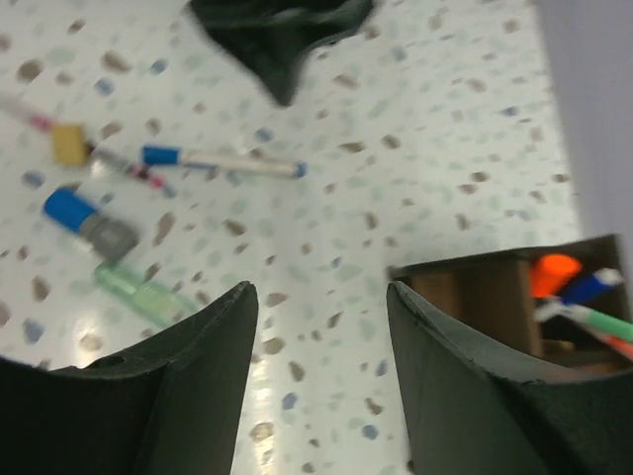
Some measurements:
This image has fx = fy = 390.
Q: Which direction, left or right, aligns the end effector with the small yellow block seen at (69,143)?
A: left
Q: Would the gripper still be short of the orange marker seen at (554,269) after advancing 0.2 m in the direction it points? True or false?
A: false
Q: fingertips to the brown wooden organizer seen at (475,297) under 0.1 m? True or false?
A: false
Q: How much further along its pointing direction must the tool tip go to reach the level of the small yellow block seen at (69,143)?
A: 0.176 m
Q: Looking at the image, how far left or right of the fingertips is the orange marker seen at (554,269)?
A: 0.161 m right
